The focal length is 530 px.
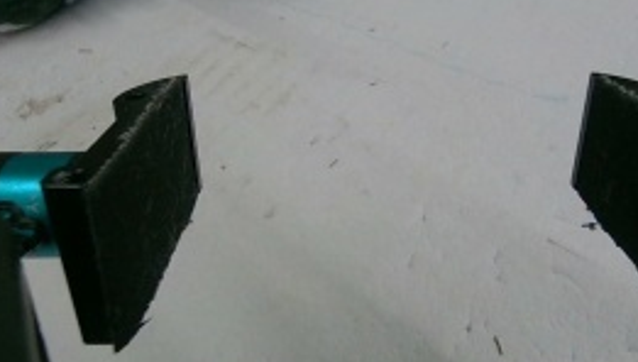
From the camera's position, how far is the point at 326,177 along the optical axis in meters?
0.206

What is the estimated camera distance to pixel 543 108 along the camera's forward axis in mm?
214

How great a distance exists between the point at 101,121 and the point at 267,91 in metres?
0.076

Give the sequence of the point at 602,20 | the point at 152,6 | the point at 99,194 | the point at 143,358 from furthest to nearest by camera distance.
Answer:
1. the point at 152,6
2. the point at 602,20
3. the point at 143,358
4. the point at 99,194

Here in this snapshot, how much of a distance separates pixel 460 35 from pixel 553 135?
0.074 metres

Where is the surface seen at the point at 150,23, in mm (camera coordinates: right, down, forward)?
(-92, -86, 288)

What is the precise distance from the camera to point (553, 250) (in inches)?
6.87

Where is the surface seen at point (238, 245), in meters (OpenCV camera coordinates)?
(-0.028, 0.023, 0.192)

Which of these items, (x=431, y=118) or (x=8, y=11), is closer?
(x=431, y=118)

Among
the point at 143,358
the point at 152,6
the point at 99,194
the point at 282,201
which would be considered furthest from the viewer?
the point at 152,6

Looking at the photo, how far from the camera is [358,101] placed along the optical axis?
0.230m

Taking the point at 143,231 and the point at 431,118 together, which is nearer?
the point at 143,231

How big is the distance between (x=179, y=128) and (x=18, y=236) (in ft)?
0.129

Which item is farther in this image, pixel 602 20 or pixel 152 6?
pixel 152 6

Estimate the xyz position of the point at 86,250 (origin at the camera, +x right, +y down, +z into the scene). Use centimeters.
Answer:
(-3.1, 0.9, 7.4)

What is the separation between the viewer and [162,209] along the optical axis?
95 mm

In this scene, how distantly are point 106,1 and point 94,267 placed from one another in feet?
0.910

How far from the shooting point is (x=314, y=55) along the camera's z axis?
0.254 metres

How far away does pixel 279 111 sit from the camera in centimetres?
23.3

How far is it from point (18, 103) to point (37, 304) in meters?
0.117

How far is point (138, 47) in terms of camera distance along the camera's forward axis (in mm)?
275

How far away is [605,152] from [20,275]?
3.73 inches

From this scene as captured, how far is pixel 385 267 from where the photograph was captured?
0.179 meters
